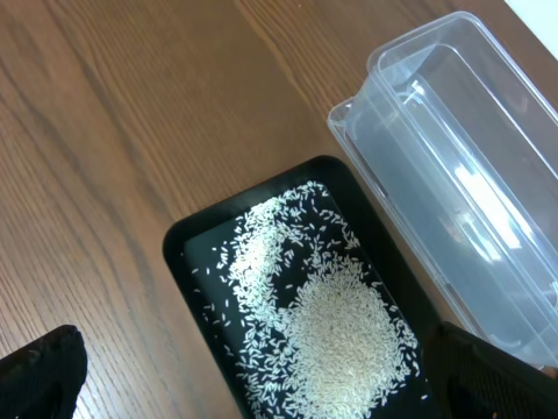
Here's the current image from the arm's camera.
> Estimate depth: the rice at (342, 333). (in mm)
350 mm
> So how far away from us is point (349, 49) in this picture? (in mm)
452 mm
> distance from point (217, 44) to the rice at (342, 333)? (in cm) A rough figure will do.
33 cm
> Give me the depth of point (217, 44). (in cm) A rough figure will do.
41 cm
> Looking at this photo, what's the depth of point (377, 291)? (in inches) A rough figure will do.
15 in
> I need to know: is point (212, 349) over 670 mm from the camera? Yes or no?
No
